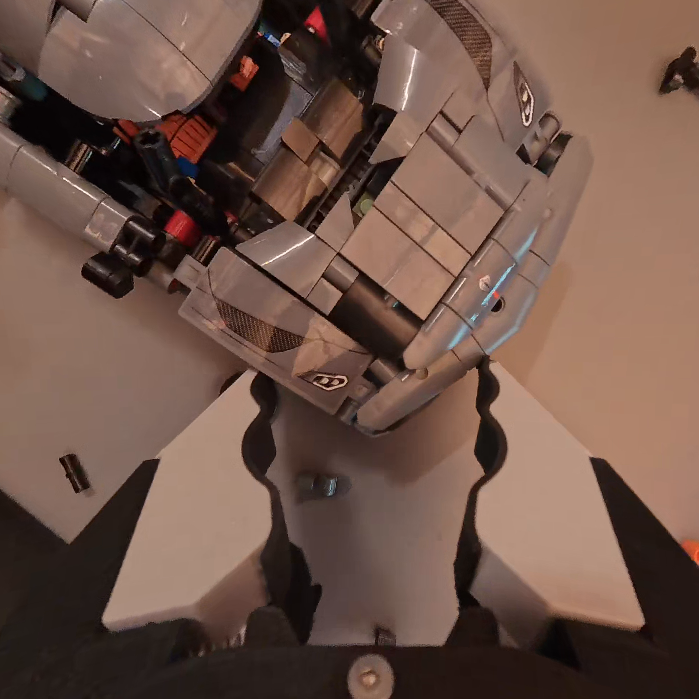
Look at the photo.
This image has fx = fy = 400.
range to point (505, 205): 12.0 centimeters
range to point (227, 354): 17.3 centimeters
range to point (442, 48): 11.8 centimeters
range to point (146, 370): 17.3 centimeters
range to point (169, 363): 17.3 centimeters
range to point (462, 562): 7.3 centimeters
